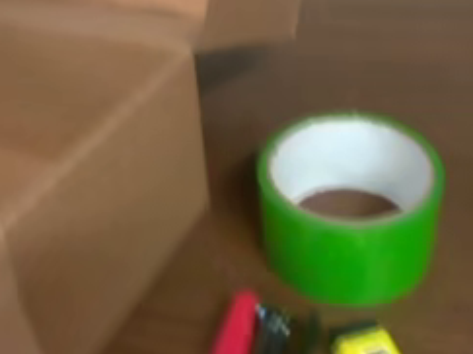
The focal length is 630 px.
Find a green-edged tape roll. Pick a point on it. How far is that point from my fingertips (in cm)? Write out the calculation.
Where the fingertips would meet: at (259, 323), depth ≈ 9.5 cm
Green-edged tape roll: at (355, 261), depth ≈ 28.0 cm
Forward = object depth − fingertip depth = 28.0 − 9.5 = 18.5 cm
Right of the fingertips ≈ 4.2 cm
Down from the fingertips ≈ 4.1 cm
Total distance = √(forward² + right² + down²) = √(18.5² + 4.2² + 4.1²) = 19.4 cm
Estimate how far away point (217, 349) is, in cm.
26.2
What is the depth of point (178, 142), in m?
0.310
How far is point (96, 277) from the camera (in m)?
0.264
